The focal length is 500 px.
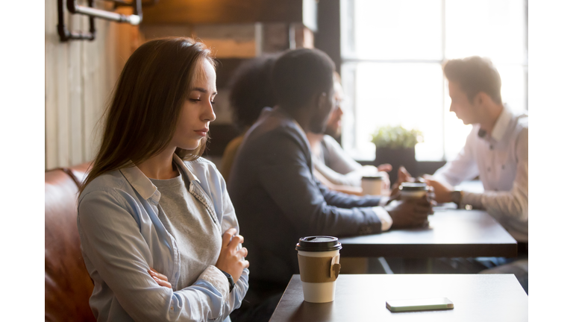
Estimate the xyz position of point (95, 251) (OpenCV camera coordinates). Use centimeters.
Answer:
(-38, 18, 101)

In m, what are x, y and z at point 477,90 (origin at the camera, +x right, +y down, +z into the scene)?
(0.93, -0.34, 2.45)

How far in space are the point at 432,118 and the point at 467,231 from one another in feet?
7.86

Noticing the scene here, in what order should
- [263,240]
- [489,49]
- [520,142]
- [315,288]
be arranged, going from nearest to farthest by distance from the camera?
[315,288] → [263,240] → [520,142] → [489,49]

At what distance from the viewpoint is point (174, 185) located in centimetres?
121

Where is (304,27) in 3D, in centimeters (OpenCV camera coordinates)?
(12, -90, 338)

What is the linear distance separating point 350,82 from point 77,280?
2.98 metres

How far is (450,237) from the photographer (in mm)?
1688

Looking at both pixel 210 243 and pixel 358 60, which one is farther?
pixel 358 60

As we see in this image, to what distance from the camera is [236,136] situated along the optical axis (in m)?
3.28

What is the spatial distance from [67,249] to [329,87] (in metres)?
1.13

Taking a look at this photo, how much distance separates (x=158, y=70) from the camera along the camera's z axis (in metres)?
1.11

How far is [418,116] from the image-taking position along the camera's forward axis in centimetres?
408

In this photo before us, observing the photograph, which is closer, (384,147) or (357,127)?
(384,147)

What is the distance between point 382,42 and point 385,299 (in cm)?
327

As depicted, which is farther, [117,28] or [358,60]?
[358,60]

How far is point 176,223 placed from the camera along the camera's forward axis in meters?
1.17

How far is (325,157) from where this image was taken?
350 cm

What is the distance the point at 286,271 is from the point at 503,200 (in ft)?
3.54

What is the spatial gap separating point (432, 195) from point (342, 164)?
152 centimetres

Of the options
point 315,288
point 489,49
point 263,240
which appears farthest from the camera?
point 489,49

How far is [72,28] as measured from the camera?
7.59ft

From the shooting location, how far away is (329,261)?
3.58ft
